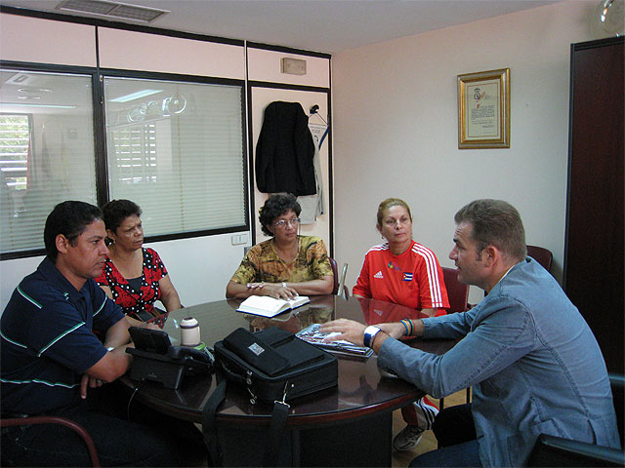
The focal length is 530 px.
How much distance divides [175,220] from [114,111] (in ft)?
3.19

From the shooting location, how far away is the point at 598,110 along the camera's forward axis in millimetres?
3256

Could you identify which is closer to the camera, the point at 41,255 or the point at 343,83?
the point at 41,255

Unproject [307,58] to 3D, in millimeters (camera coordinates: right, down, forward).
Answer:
(-52, -1693, 5152)

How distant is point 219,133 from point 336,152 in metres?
1.35

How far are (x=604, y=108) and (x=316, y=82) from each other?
2.78 meters

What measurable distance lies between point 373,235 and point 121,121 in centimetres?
250

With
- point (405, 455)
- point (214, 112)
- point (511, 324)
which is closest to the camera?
point (511, 324)

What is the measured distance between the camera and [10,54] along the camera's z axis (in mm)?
3467

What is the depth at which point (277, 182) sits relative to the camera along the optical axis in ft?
16.2

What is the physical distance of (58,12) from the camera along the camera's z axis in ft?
11.8

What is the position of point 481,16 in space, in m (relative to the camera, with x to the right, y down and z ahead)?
(1.28, -1.65, 4.04)

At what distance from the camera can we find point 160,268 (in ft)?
10.3

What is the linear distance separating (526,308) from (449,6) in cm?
292

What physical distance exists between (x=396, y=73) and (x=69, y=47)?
8.77 ft

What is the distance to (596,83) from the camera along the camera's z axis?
3.25 metres

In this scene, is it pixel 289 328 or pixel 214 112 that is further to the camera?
pixel 214 112

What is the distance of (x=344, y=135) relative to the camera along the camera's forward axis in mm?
5363

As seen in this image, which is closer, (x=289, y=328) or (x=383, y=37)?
(x=289, y=328)

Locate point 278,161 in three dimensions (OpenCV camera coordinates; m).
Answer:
(-0.31, -0.67, 4.93)

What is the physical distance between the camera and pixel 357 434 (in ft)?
6.84

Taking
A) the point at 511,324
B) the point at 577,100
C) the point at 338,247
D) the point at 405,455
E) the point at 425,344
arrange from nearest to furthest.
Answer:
the point at 511,324, the point at 425,344, the point at 405,455, the point at 577,100, the point at 338,247

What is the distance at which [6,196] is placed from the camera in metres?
3.56
